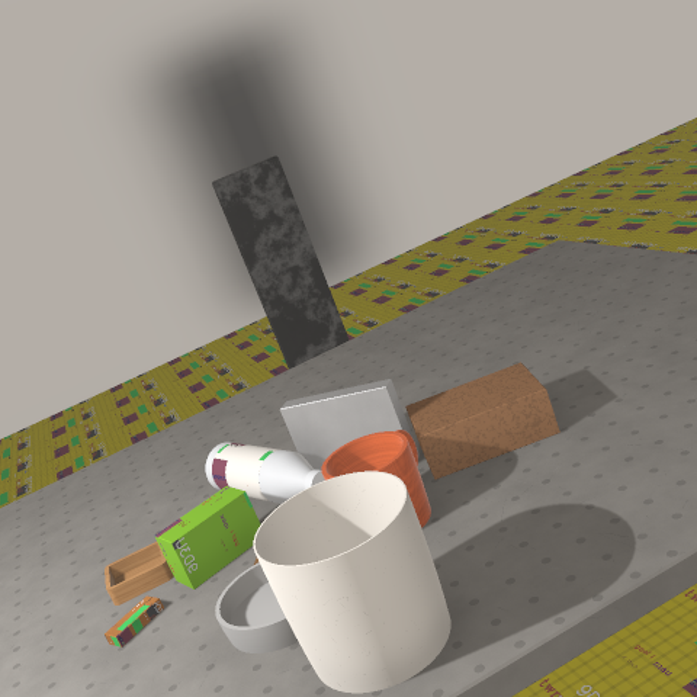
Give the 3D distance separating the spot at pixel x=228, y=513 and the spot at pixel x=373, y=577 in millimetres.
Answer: 338
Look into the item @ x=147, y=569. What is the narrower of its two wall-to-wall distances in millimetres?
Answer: 53
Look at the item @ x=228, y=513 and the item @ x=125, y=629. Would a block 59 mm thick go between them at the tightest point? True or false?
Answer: False
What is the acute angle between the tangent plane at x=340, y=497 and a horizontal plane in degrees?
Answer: 90
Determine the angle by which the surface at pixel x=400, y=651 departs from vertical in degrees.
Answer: 4
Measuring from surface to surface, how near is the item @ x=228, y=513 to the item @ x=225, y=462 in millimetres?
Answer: 35
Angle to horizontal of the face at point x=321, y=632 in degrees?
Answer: 88
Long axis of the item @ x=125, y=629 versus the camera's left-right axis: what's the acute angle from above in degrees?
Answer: 54
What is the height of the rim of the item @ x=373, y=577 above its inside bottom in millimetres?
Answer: 121
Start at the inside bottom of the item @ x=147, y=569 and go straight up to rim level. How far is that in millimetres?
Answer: 16
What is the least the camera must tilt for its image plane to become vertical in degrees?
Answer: 17
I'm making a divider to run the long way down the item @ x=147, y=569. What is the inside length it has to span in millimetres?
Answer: 61
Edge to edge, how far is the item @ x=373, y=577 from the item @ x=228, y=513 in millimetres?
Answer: 204
